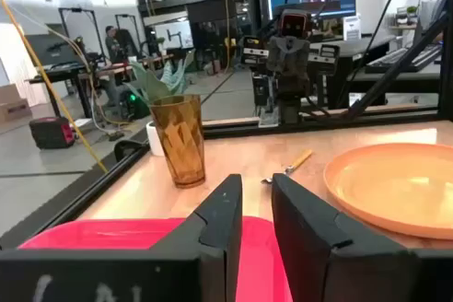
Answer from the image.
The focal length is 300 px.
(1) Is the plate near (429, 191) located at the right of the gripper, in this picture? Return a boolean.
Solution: true
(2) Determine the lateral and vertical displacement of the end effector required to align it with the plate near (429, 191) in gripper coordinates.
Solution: 0.280 m right, 0.166 m down
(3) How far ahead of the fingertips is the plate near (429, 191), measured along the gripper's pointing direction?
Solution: 0.290 m
